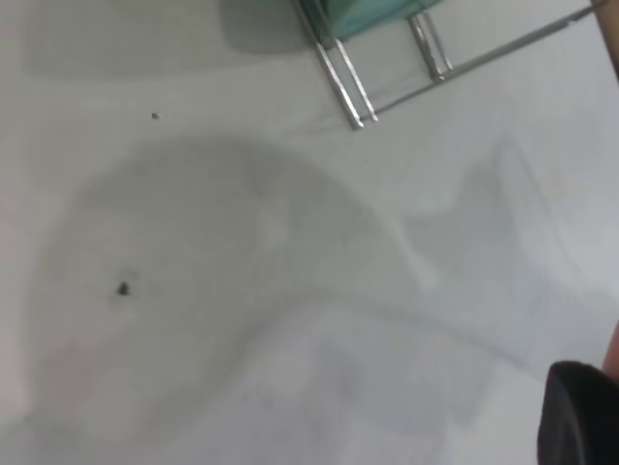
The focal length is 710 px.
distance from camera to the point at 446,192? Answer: 0.377 m
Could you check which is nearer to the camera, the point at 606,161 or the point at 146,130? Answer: the point at 146,130
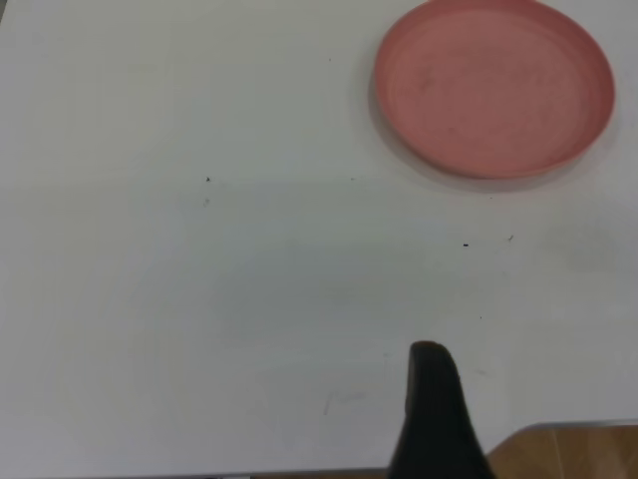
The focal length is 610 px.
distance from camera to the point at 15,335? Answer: 0.443 m
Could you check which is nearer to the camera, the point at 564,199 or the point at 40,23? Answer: the point at 564,199
